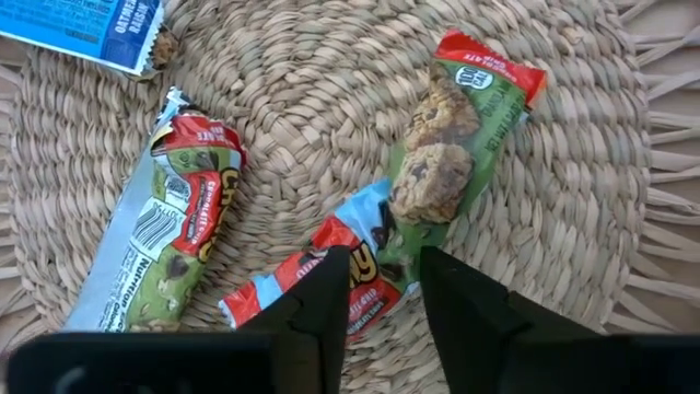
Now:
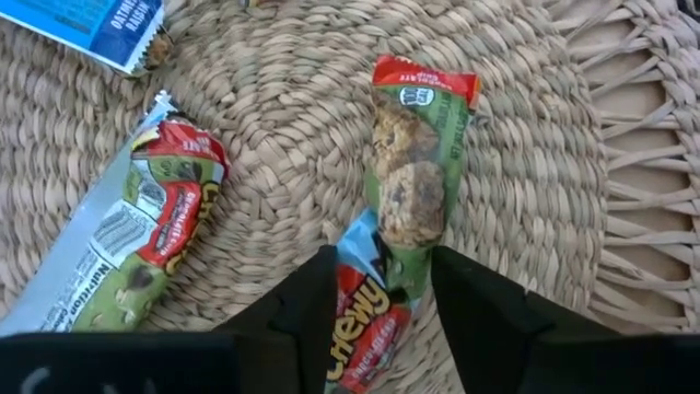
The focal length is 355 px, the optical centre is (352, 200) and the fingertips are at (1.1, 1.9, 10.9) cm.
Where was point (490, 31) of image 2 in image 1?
out of view
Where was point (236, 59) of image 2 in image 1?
[240, 46]
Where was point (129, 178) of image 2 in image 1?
[156, 176]
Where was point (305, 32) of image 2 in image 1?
[303, 6]
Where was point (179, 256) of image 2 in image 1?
[210, 243]
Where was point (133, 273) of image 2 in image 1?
[171, 263]
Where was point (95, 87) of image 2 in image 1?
[115, 95]
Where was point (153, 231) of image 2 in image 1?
[183, 222]
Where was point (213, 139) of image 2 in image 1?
[228, 128]
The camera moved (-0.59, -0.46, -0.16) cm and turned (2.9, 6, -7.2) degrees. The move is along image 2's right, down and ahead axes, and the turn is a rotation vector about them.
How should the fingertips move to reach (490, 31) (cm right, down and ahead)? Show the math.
Match in image 1: out of view, so can't triangulate
Estimated depth ≈ 14.4 cm
Right of the camera = (x - centre x) × depth / focal length = (490 - 352) × 14.4 / 355 = 5.6 cm
Down from the camera = (y - centre y) × depth / focal length = (31 - 200) × 14.4 / 355 = -6.9 cm
From the fingertips = (right, down, depth) - fingertips = (5.6, -6.9, 14.4) - (1.1, 1.9, 10.9) = (4.5, -8.8, 3.5) cm
Would closing now pinch that exact spot? no
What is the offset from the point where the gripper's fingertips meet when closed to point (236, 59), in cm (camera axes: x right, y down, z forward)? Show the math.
Match in image 1: (240, 46)
Lens distortion: small
Corrected for the turn = (240, 46) rotated by (-2.9, -6, 7.2) degrees = (220, 47)
Disparity in x = 220 - 236 = -16 px
Pixels from centre = 220 - 352 = -132 px
Depth = (focal length × move right - pixels from centre × move ahead) / disparity = (355 × (-0.59) - (-132) × (-0.16)) / (-16) = (-209.45 - 21.12) / (-16) = -230.57 / (-16) = 14.4 cm
Right of the camera = (x - centre x) × depth / focal length = (236 - 352) × 14.4 / 355 = -4.7 cm
Down from the camera = (y - centre y) × depth / focal length = (59 - 200) × 14.4 / 355 = -5.7 cm
From the fingertips = (right, down, depth) - fingertips = (-4.7, -5.7, 14.4) - (1.1, 1.9, 10.9) = (-5.8, -7.6, 3.5) cm
Would closing now pinch that exact spot? no
